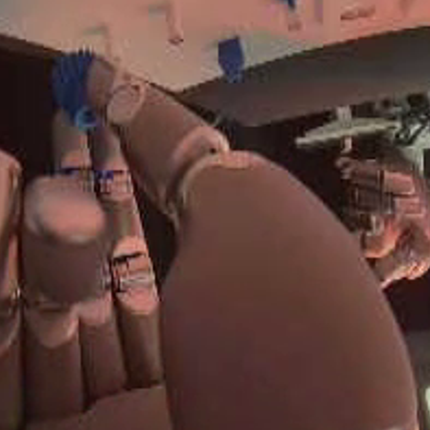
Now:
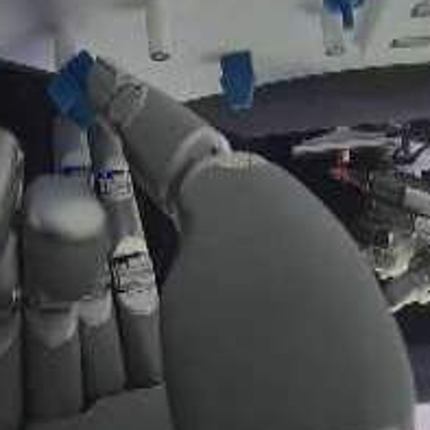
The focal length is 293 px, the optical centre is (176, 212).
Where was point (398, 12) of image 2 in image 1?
out of view
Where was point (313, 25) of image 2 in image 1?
[276, 10]
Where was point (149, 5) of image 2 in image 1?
[166, 7]
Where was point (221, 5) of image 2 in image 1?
[213, 4]
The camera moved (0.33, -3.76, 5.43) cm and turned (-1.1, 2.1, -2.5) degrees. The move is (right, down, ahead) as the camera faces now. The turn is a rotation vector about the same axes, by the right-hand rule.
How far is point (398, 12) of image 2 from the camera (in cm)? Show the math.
In image 1: out of view, so can't triangulate
Depth ≈ 8.8 cm
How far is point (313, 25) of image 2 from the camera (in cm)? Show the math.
In image 1: (276, 10)
Lens distortion: too large to triangulate
Depth ≈ 12.5 cm
